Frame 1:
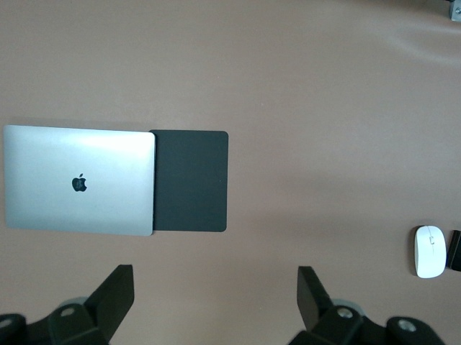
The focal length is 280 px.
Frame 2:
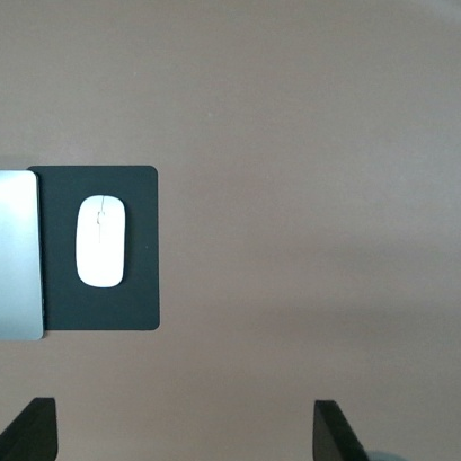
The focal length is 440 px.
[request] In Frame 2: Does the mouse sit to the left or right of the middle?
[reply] Left.
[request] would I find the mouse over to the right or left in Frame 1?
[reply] Right.
